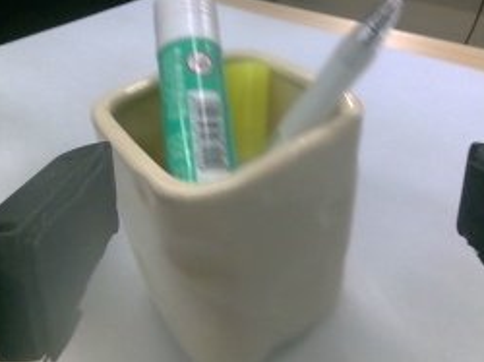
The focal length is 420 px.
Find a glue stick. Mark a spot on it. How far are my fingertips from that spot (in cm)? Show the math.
Where the fingertips would meet: pixel (282, 159), depth ≈ 11.2 cm
Glue stick: pixel (200, 146), depth ≈ 14.0 cm
Forward = object depth - fingertip depth = 14.0 - 11.2 = 2.8 cm
Right of the fingertips ≈ -2.5 cm
Down from the fingertips ≈ -0.3 cm
Distance = √(forward² + right² + down²) = √(2.8² + (-2.5)² + (-0.3)²) = 3.8 cm
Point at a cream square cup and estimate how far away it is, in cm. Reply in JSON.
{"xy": [239, 237], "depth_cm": 12.8}
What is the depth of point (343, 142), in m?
0.140
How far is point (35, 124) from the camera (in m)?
0.351
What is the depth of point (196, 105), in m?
0.145
